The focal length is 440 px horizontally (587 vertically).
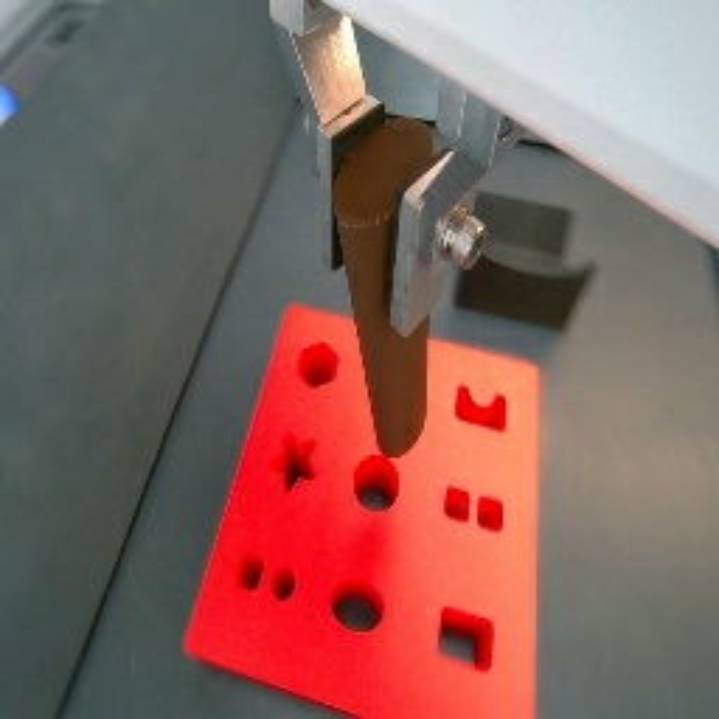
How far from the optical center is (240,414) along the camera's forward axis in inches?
16.52

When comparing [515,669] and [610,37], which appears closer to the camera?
[610,37]

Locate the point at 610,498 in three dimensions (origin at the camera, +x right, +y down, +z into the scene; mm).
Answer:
(228, 89, 382)

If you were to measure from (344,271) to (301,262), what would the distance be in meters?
0.049

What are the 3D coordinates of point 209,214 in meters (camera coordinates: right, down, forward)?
(-0.153, -0.120, 0.475)

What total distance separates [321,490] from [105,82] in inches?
13.73

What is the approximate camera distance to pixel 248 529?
1.065 ft

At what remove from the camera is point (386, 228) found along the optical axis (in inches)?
4.83

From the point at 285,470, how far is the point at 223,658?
0.114 meters

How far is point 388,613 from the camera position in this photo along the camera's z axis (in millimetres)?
300

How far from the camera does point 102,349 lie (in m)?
0.374

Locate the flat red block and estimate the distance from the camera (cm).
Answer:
(293,577), 32.1 cm

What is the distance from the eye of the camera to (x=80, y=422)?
1.160 feet

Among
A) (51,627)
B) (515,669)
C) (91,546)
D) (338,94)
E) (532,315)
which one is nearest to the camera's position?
(338,94)

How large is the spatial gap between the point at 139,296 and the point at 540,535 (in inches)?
15.37

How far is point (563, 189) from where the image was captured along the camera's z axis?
0.546m

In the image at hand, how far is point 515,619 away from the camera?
0.297m

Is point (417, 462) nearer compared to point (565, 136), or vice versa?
point (565, 136)
